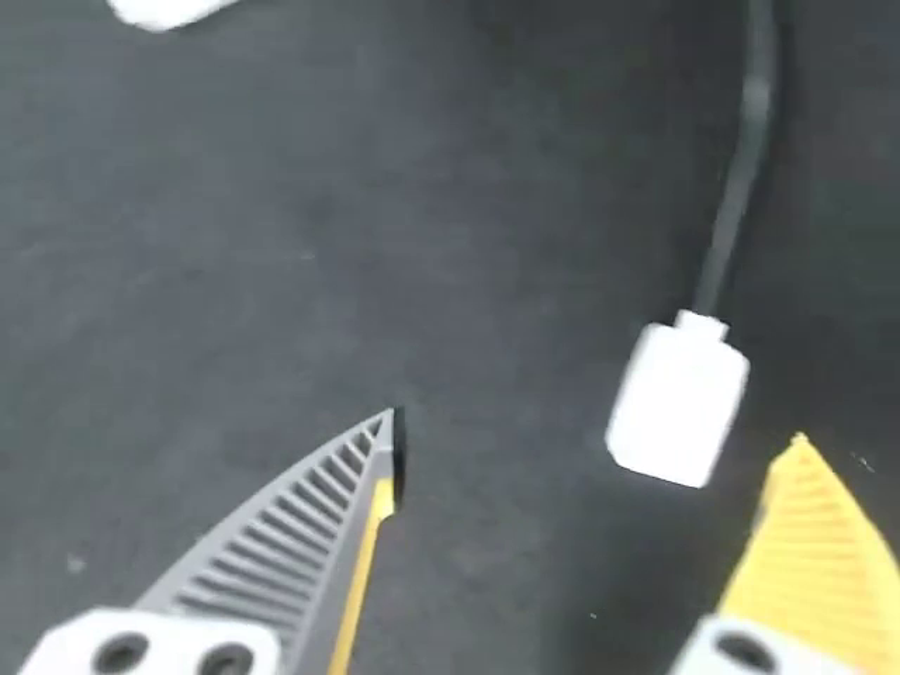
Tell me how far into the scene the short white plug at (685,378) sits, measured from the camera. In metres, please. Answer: It's 0.207 metres away.
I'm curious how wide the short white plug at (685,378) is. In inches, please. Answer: That'd be about 1.5 inches.
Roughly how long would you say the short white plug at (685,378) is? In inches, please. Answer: 2.2 inches or so.
